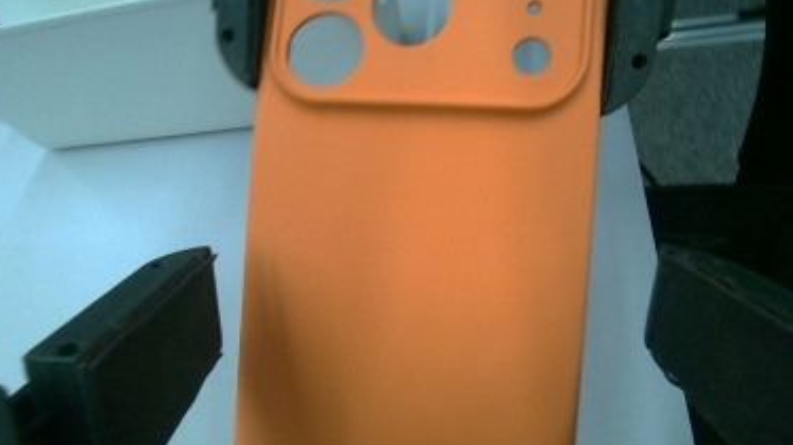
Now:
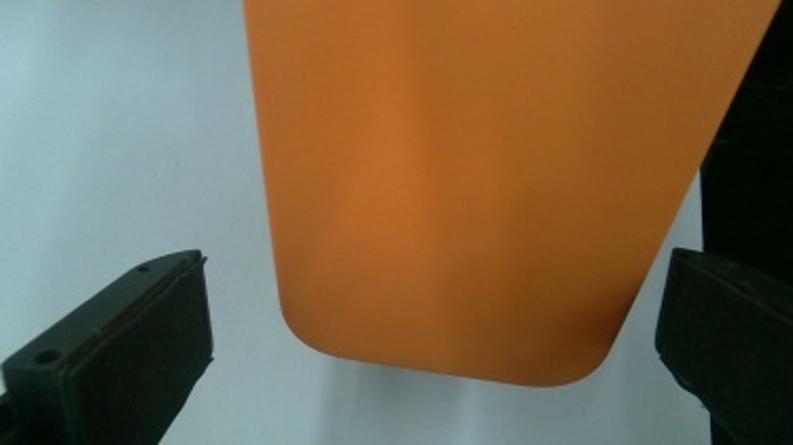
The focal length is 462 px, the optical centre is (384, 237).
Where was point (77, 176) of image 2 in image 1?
hidden
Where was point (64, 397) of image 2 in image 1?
on the gripper
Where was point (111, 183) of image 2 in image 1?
hidden
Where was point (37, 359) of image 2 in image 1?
on the gripper
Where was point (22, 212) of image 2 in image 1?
hidden
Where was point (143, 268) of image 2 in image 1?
on the gripper
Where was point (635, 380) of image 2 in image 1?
out of view
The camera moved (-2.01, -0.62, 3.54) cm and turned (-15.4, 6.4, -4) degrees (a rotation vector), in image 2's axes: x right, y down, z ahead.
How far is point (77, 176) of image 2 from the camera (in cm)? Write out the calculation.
Match in image 1: hidden, so can't triangulate
Depth by eye ≈ 18.9 cm
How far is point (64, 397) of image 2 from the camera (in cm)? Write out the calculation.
Match in image 1: it moves with the camera, so can't triangulate
Depth by eye ≈ 5.3 cm
